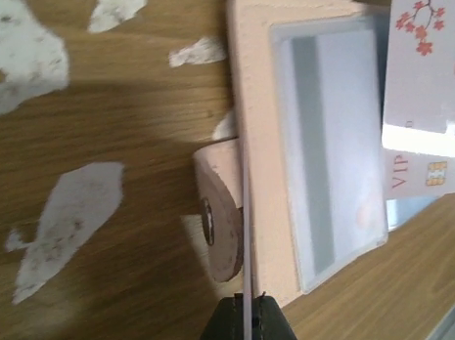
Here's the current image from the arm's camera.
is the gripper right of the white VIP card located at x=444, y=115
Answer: no
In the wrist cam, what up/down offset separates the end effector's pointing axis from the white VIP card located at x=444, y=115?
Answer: Go 2.9 centimeters up.
